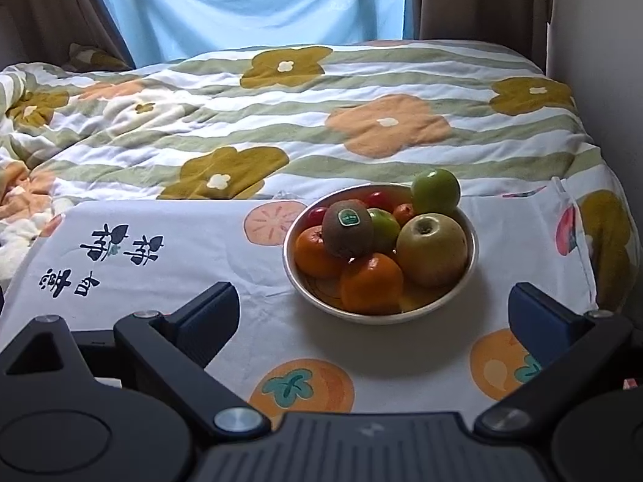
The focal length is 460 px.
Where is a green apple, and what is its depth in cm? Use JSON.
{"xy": [436, 191], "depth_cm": 47.0}
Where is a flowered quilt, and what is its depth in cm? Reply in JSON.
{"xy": [242, 122], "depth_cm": 111.9}
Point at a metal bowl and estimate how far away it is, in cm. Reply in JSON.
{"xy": [459, 281], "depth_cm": 43.3}
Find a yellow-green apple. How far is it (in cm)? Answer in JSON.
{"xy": [432, 256], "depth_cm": 41.9}
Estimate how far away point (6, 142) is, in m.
0.983
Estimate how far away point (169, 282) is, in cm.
46.9
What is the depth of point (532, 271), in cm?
45.7
